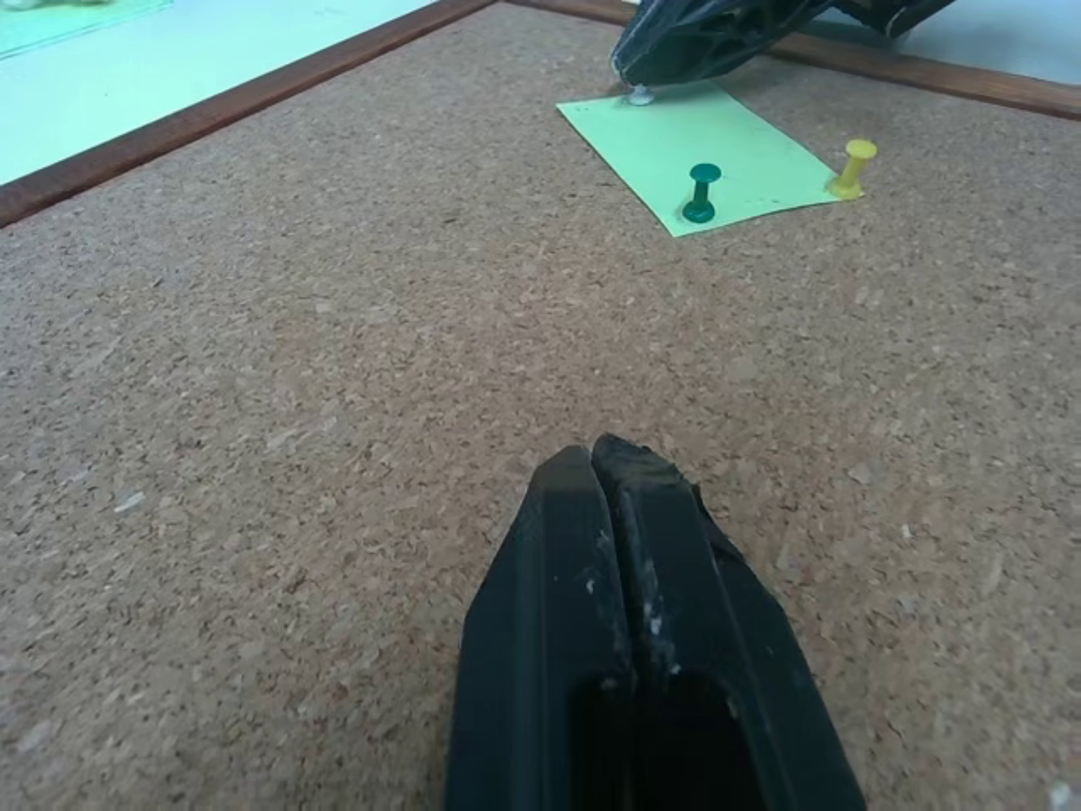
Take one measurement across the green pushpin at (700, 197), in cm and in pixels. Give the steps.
True span: about 1.3 cm
Edge pixels: (696, 222), (706, 164)
Apparent span = sqrt((706 - 696)^2 + (222 - 164)^2) = 59 px
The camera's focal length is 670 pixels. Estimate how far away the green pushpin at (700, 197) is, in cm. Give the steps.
Depth = focal length * true span / apparent span = 670 * 1.3 / 59 = 14.8 cm
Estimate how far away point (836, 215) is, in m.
0.16
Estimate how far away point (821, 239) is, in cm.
15.2
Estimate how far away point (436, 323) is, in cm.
13.7
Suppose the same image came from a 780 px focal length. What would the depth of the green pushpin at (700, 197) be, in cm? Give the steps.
Depth = focal length * true span / apparent span = 780 * 1.3 / 59 = 17.2 cm
